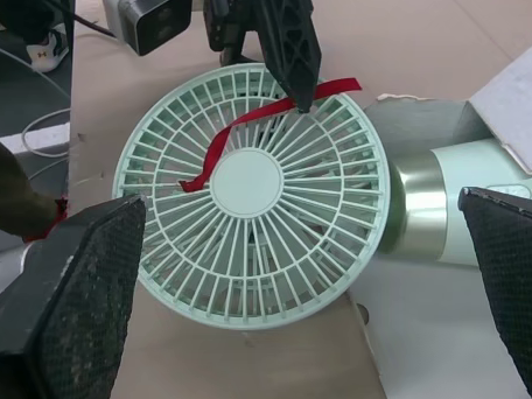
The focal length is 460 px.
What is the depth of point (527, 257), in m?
0.076
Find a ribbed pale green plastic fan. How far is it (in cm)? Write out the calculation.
Pixel: (254, 251)
Endpoints: (122, 153), (376, 247)
Span in the image = √((376 − 122)² + (247 − 153)²) = 271 px
Physical span ≈ 13.9 cm
Distance = focal length × physical span / span in the image = 460 × 13.9 / 271 = 23.6 cm
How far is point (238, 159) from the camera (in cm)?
24.1
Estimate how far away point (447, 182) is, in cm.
23.5
